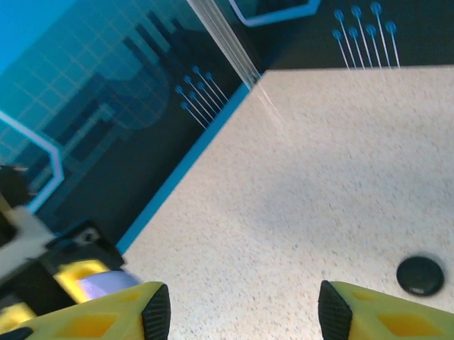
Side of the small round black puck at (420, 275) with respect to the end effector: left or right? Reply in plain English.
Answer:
With respect to the fingers, the small round black puck at (420, 275) is located on the right.
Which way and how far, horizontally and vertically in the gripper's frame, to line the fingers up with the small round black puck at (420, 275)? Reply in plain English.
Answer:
The in-plane displacement from the gripper axis to the small round black puck at (420, 275) amounts to 20.6 centimetres right and 17.2 centimetres down.
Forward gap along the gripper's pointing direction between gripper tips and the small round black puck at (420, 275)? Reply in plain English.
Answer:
Along the tool axis, the small round black puck at (420, 275) sits beyond the tool tip by 19.3 centimetres.
